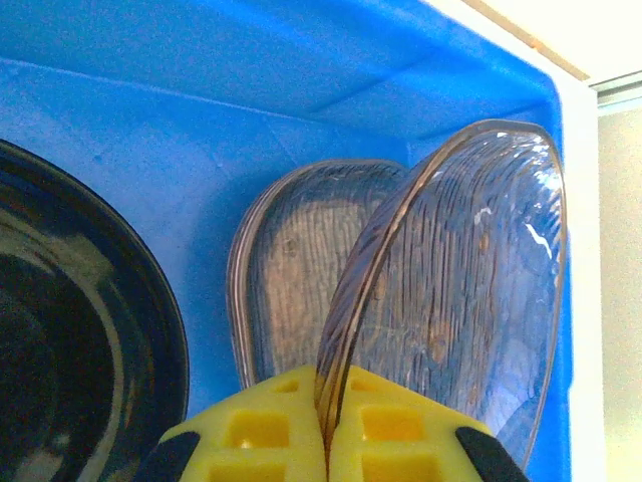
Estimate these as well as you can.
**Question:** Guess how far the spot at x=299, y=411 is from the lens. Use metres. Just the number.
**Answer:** 0.071

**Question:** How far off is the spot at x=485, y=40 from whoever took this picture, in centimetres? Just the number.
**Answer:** 15.7

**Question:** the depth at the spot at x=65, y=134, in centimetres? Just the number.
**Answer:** 14.5

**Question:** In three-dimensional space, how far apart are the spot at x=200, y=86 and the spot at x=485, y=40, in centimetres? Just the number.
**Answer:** 11.7

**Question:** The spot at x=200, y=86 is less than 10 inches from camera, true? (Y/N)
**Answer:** Y

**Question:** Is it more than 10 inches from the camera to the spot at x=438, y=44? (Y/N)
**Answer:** N

